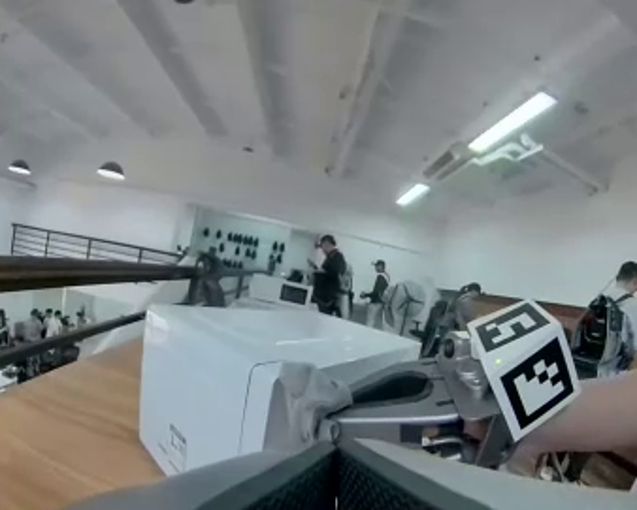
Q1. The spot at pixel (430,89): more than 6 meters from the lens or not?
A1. no

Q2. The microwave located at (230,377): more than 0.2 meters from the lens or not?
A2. yes

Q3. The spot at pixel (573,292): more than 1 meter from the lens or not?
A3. yes

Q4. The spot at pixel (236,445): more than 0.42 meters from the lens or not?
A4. no

